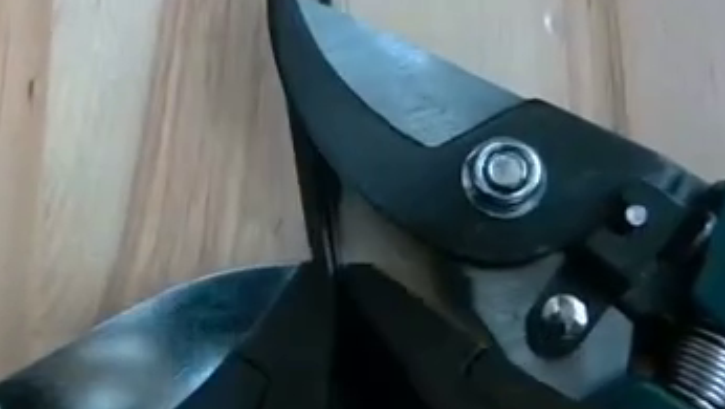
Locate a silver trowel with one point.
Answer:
(133,361)

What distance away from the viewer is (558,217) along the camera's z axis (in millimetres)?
97

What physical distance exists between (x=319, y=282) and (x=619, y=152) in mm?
45

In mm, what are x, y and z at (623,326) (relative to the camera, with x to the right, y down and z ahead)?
(35, 16, 97)

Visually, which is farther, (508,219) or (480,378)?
(508,219)

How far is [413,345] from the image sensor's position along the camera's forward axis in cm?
7.8

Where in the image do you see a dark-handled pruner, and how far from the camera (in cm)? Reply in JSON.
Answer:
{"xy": [520, 210], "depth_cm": 9.7}

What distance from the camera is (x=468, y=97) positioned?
0.102 meters

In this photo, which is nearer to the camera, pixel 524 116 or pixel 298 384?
pixel 298 384

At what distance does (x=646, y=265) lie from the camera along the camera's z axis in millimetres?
95

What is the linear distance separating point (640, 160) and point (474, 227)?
24 mm

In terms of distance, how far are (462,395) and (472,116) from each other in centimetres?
4.6

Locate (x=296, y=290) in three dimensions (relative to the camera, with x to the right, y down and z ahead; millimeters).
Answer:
(-9, 12, 93)

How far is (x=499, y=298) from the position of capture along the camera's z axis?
3.87 inches

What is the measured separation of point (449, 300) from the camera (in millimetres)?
101

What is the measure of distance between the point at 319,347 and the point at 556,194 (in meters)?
0.042

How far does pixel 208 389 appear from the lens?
0.218ft

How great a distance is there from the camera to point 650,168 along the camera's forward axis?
3.84 inches
